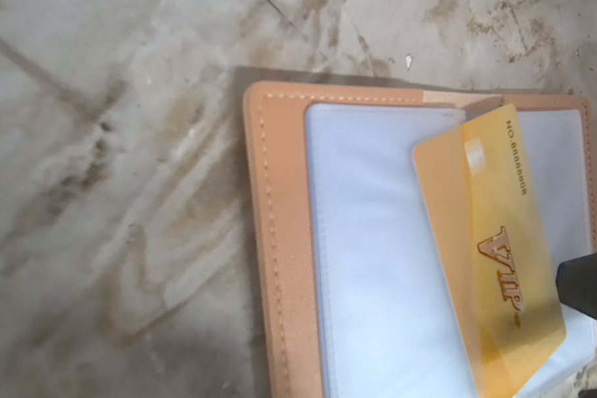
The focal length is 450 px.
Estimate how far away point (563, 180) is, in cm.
17.6
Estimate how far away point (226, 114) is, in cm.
10.7
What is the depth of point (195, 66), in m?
0.10
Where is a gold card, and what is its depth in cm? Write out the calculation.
Pixel: (471, 164)
Edge pixels: (462, 125), (530, 378)
Size in the image = √((530 - 462)² + (378 - 125)²) = 262 px
Actual size ≈ 8.5 cm
Distance from the camera = focal length · actual size / size in the image = 450 · 8.5 / 262 = 14.6 cm
